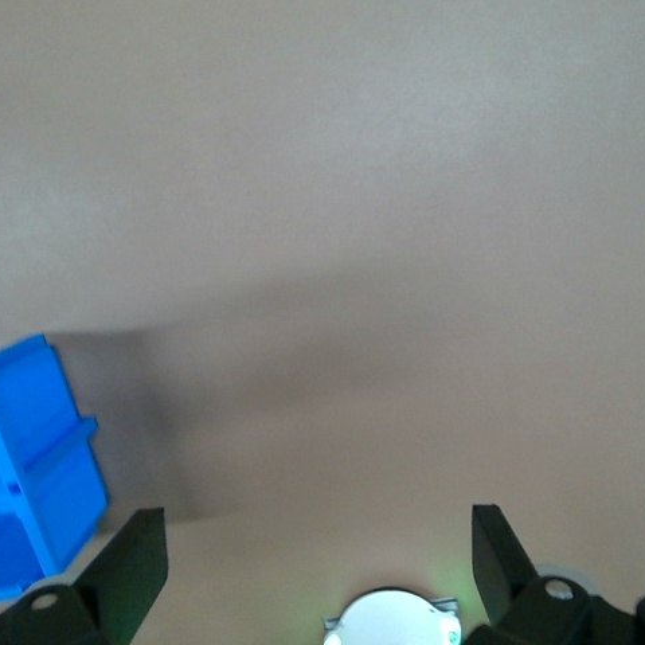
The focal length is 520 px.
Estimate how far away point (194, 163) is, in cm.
56.8
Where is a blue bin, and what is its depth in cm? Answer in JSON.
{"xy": [11, 484], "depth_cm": 50.2}
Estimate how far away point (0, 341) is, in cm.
62.6
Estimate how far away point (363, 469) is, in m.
0.659
